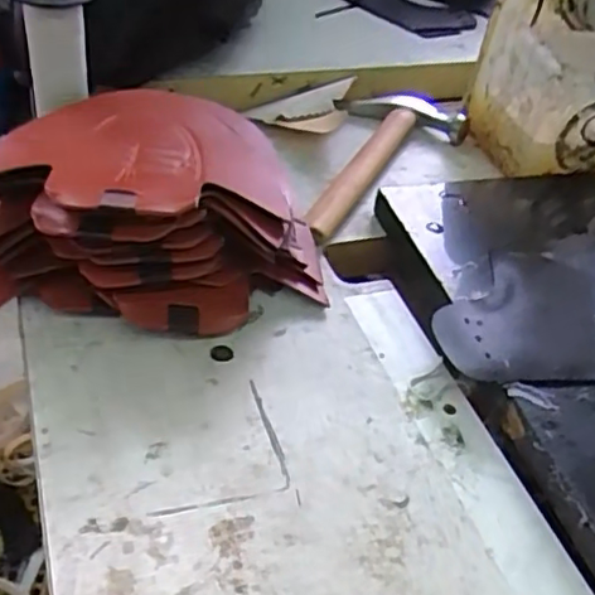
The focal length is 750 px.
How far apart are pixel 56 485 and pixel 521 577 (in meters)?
0.245

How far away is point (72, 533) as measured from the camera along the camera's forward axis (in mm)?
374

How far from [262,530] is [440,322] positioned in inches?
7.39

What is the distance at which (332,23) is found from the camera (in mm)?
868

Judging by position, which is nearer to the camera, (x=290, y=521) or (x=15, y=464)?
(x=290, y=521)

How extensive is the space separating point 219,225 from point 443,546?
23.1cm

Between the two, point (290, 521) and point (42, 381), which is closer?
point (290, 521)

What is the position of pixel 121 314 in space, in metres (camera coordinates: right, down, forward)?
(-0.113, 0.011, 0.484)

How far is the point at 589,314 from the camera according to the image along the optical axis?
0.510 meters

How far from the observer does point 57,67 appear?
59.7cm

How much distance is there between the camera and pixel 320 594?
0.366 metres

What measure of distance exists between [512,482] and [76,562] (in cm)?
24.0

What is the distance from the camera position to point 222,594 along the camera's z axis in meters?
0.360

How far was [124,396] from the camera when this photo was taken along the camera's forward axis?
44.7cm

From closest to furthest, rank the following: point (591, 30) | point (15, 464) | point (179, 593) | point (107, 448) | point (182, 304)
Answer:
point (179, 593) < point (107, 448) < point (182, 304) < point (591, 30) < point (15, 464)

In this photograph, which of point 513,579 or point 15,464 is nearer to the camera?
point 513,579

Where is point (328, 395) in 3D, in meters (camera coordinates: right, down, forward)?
(0.019, 0.060, 0.461)

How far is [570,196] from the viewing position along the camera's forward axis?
0.685 meters

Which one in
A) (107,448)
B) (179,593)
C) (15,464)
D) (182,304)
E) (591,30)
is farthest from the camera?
(15,464)

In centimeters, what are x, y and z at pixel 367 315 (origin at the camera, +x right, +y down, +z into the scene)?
(4.9, 1.3, 52.8)

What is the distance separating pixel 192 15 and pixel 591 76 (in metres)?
0.349

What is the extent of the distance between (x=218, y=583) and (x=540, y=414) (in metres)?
0.205

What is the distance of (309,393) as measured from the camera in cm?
46.0
